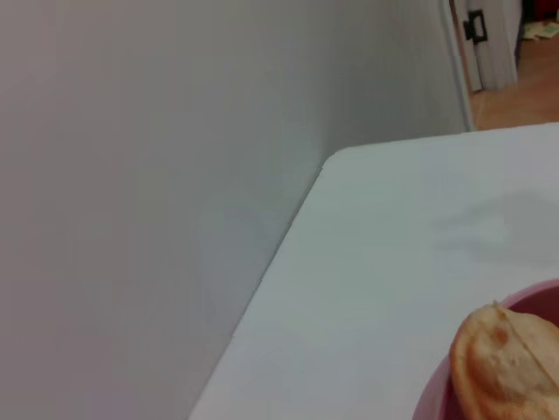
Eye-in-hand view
Relative to the camera, is pixel (113, 136) farther off than pixel (251, 201)? Answer yes or no. Answer: no
Relative to the camera, is pixel (540, 36) farther off than pixel (362, 297)? Answer yes or no. Answer: yes
Relative to the camera, is pixel (116, 19) farther off than pixel (381, 44)? Answer yes or no. Answer: no
I want to know how far pixel (557, 63) is from the camera. Answer: 202.8 centimetres
Could you tell me how far apart pixel (251, 201) and pixel (557, 63) really are? Answer: 192.1 centimetres
